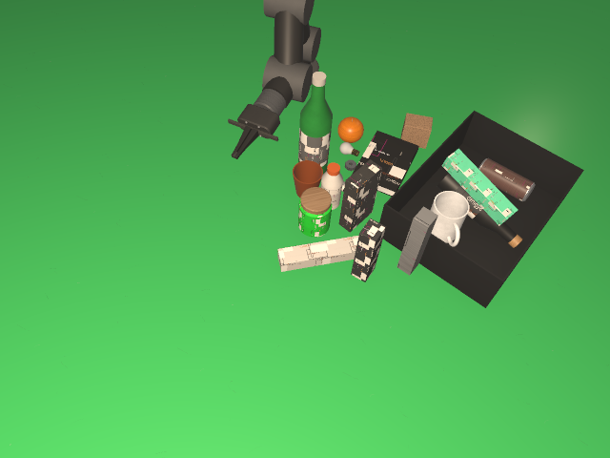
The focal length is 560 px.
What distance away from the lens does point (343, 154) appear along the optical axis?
1481 mm

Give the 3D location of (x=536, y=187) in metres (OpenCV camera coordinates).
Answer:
(0.597, -0.107, 1.437)

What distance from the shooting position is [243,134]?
129.6 centimetres

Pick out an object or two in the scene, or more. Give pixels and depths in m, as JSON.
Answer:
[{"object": "book", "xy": [390, 158], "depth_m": 1.448}]

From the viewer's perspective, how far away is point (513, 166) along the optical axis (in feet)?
4.753

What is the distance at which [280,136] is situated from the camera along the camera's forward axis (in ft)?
4.945

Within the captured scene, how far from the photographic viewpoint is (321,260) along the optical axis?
126.5 cm

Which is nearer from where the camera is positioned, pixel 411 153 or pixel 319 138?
pixel 319 138

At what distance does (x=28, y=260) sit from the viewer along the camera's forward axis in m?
1.263

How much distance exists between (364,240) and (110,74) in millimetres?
963

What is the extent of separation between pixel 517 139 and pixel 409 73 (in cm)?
43.3

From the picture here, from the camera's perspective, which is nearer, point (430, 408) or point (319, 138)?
point (430, 408)

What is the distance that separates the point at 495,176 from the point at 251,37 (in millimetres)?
873

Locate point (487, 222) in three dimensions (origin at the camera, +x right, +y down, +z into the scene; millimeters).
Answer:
(430, -15, 1310)

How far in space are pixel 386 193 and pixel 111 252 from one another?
67.9 cm

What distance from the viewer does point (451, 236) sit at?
51.44 inches

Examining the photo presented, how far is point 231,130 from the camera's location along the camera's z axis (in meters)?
1.514
